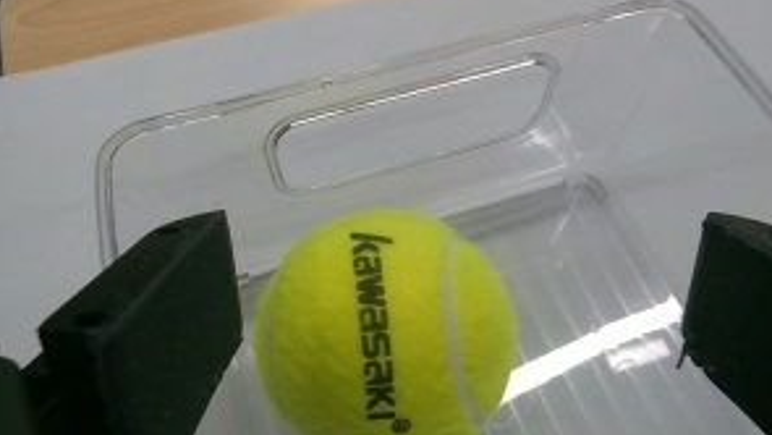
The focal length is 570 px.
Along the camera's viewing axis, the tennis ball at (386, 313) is 4.7 in out.
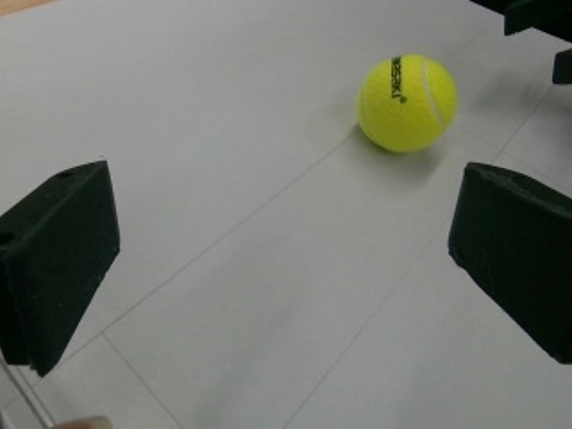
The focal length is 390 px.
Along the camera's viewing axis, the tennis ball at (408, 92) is 9.7 in out.
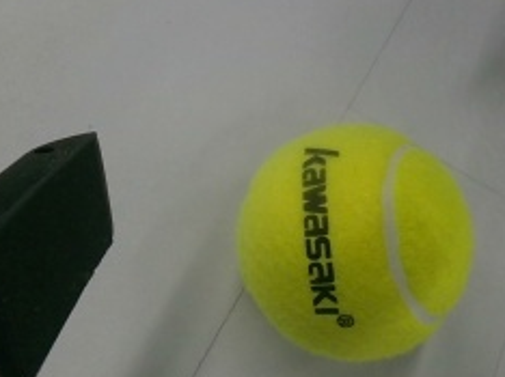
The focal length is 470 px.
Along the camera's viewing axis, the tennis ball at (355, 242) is 4.1 in out.
